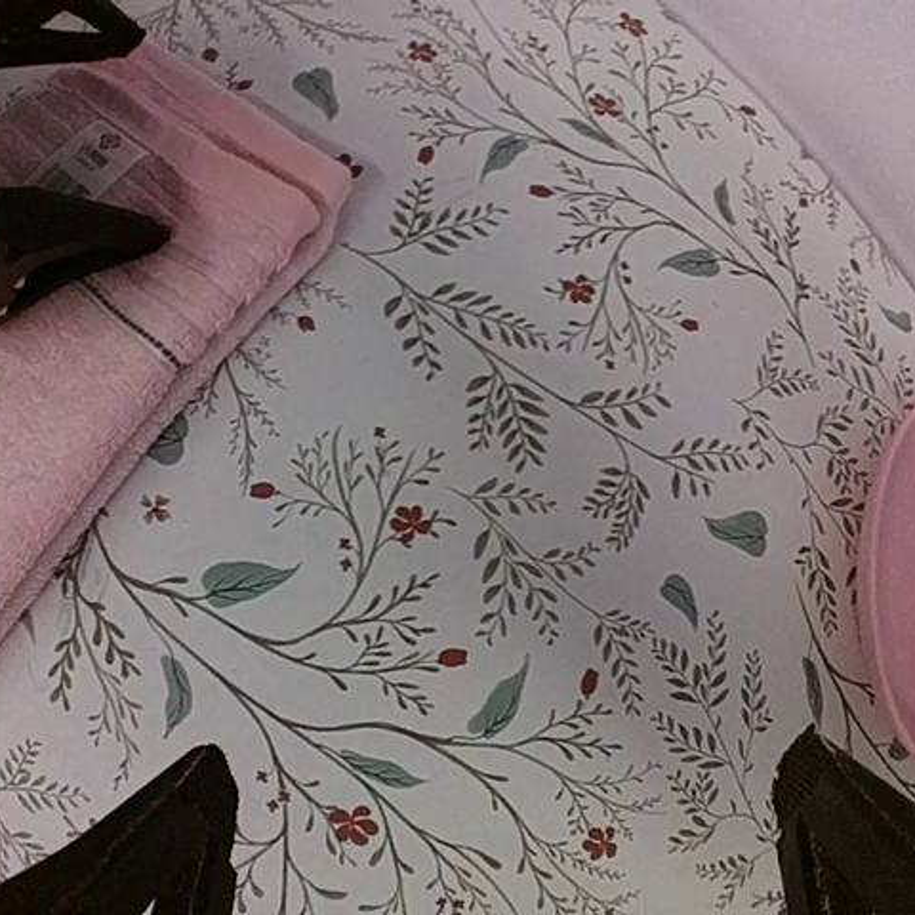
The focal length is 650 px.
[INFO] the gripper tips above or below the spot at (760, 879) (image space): above
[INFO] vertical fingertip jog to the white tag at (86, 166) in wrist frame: up: 10cm
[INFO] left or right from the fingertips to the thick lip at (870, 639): right
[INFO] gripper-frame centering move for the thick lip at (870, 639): right: 15cm / down: 8cm
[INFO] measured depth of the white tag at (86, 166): 19cm
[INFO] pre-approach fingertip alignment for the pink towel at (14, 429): left: 16cm / up: 2cm
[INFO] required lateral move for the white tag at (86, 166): left
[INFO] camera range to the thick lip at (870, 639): 23cm
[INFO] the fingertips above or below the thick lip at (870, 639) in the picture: below
